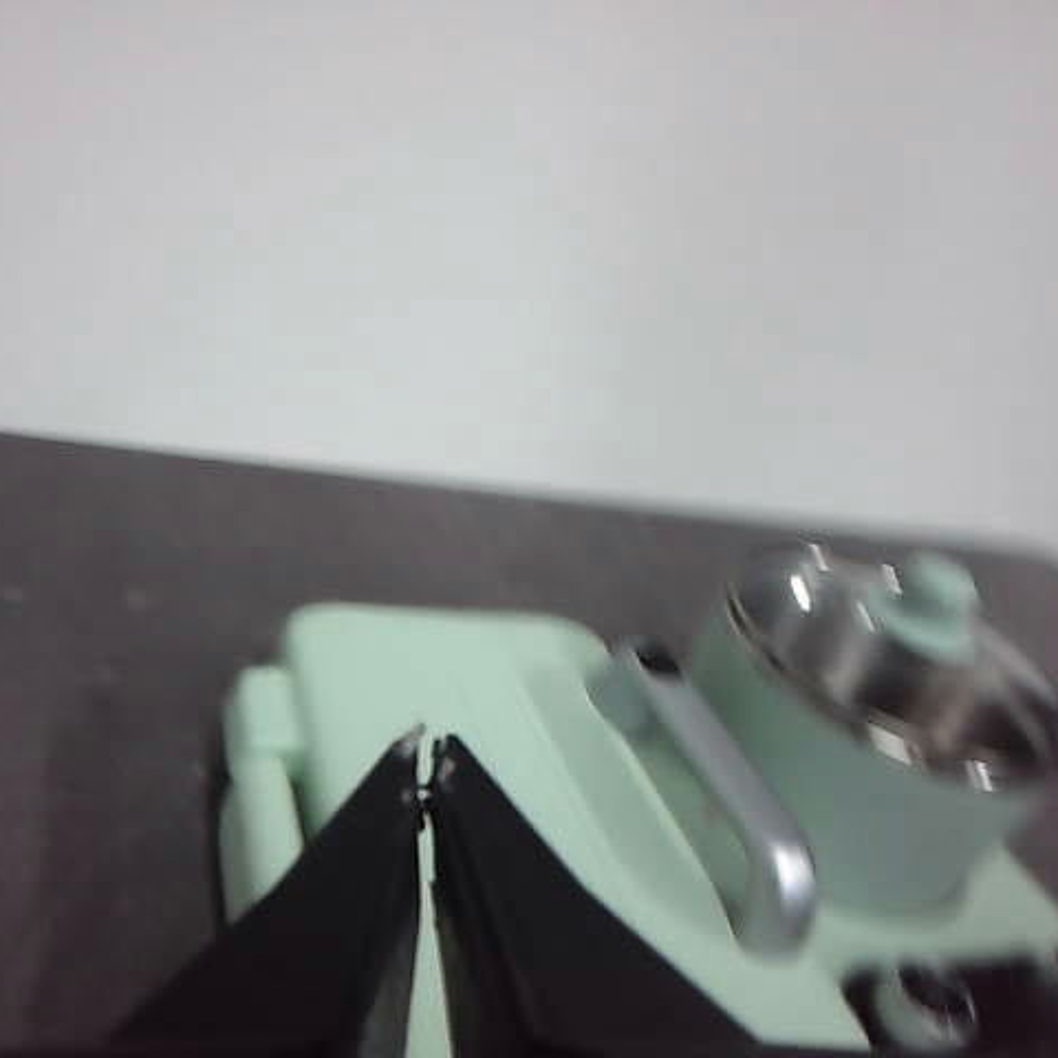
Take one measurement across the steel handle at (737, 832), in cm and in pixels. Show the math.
Actual size: about 13.3 cm
Endpoints: (625, 647), (802, 939)
Size in the image = sqrt((802 - 625)^2 + (939 - 647)^2) = 341 px
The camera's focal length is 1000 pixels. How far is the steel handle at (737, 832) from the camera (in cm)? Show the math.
Depth = focal length * actual size / size in the image = 1000 * 13.3 / 341 = 39.0 cm
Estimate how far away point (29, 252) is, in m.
0.650
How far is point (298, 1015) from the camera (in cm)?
6.9
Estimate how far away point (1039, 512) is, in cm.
104.5
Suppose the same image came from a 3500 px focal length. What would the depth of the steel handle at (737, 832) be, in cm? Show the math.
Depth = focal length * actual size / size in the image = 3500 * 13.3 / 341 = 136.5 cm
